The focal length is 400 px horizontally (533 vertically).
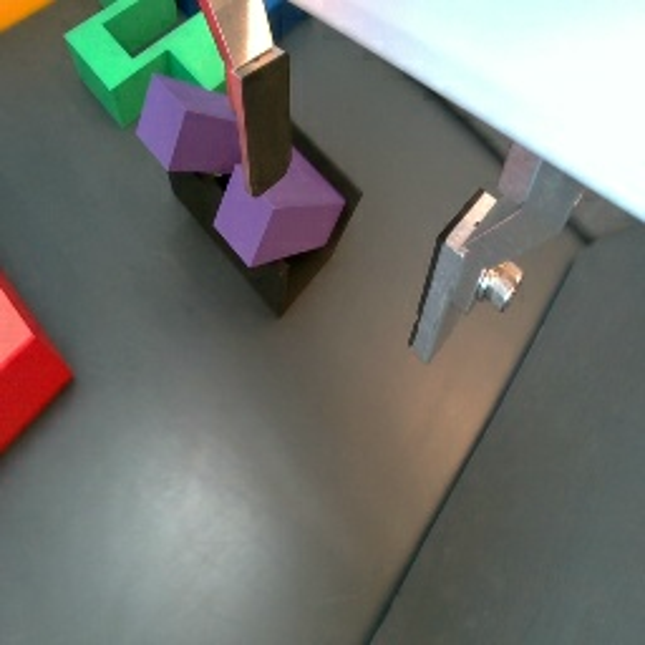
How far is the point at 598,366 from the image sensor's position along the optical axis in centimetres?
26.1

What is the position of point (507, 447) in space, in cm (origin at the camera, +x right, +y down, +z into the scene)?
(12.6, 6.0, 25.6)

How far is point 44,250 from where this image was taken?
284 millimetres

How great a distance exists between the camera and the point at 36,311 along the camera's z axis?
0.270 m

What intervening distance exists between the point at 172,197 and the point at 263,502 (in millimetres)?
189

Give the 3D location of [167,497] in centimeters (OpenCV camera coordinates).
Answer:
(-9.1, 8.0, 24.2)

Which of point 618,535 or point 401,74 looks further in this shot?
point 401,74

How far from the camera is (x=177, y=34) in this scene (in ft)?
1.074

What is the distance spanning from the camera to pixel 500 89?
68 millimetres

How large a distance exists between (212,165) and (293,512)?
0.178 m

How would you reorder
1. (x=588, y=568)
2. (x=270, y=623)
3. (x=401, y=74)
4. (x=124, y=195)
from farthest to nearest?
(x=401, y=74) → (x=124, y=195) → (x=270, y=623) → (x=588, y=568)

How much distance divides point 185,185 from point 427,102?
0.780 feet

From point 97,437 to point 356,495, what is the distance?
0.168 m

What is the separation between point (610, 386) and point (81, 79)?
44.3 centimetres

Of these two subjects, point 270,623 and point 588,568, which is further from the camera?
point 270,623

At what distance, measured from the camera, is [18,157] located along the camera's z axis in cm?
30.7

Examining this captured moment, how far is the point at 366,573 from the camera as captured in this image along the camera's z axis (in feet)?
0.789

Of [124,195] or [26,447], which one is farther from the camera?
[124,195]

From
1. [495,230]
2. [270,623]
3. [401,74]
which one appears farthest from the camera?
[401,74]

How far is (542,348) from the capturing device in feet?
0.948

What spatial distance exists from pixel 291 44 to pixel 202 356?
253 mm

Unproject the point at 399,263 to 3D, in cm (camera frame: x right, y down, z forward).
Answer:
(6.7, -3.7, 31.5)

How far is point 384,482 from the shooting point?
0.851ft
